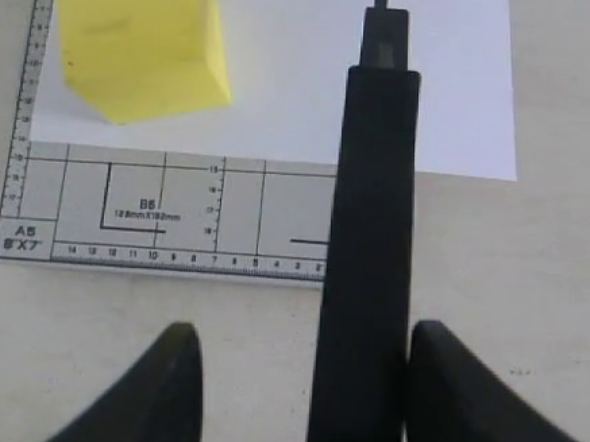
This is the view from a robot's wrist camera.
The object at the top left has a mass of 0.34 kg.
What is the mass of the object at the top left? 0.34 kg
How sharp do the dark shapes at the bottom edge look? Blurry and out of focus
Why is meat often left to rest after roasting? Resting helps the meat keep its juices when it is cut.
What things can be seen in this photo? Yellow cube, white paper, marked board, long black handle, gripper fingers
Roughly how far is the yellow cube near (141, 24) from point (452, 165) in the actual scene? roughly 15.5 cm
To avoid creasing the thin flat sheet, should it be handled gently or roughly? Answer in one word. Gently
